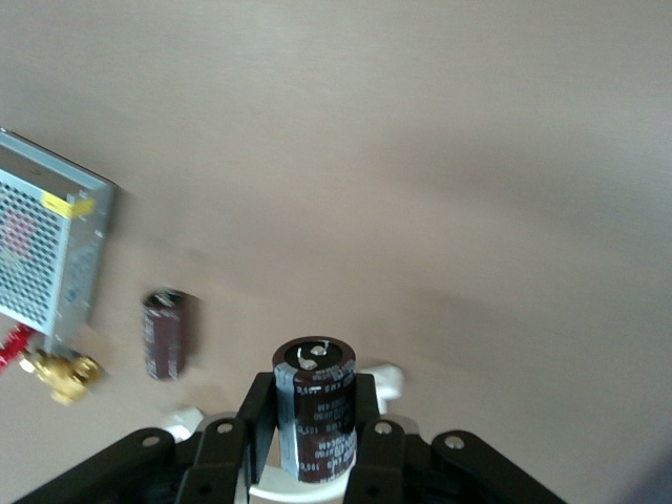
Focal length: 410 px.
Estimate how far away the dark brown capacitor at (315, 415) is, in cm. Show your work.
Physical size ≈ 5.2 cm
Edge pixels: (314, 336), (316, 482)
Apparent size = √((316 - 314)² + (482 - 336)²) = 146 px
Distance = focal length × physical size / apparent size = 410 × 5.2 / 146 = 14.6 cm
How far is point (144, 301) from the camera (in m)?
0.28
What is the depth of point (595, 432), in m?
0.28
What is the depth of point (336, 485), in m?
0.31
